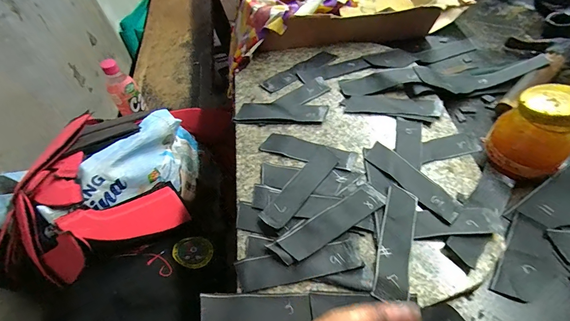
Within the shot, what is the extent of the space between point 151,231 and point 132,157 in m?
0.125

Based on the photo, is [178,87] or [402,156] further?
[178,87]

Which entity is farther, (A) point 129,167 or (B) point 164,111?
(B) point 164,111

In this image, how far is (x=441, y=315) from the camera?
0.909ft

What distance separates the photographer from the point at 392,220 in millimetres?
321

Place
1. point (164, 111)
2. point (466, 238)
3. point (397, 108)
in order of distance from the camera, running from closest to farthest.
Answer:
point (466, 238) < point (397, 108) < point (164, 111)

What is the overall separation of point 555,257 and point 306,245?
0.786 ft

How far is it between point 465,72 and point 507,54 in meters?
0.091

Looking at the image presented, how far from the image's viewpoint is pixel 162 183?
555mm

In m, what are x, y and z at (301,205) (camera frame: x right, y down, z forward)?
(0.018, 0.048, 0.338)

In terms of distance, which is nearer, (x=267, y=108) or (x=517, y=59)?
(x=267, y=108)

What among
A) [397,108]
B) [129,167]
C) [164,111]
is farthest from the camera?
[164,111]

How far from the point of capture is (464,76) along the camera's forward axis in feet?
1.506

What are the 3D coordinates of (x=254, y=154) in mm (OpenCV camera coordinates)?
(-37, -8, 394)

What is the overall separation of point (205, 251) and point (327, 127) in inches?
12.87

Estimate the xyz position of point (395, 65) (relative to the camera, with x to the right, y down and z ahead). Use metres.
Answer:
(0.162, -0.139, 0.469)

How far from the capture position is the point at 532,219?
33.0 centimetres

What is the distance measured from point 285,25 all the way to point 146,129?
0.289 meters

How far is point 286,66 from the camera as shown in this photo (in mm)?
488

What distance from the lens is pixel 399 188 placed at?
1.107 feet

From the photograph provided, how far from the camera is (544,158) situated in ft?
1.089

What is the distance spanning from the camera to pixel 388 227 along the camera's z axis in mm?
317

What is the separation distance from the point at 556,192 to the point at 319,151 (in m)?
0.253
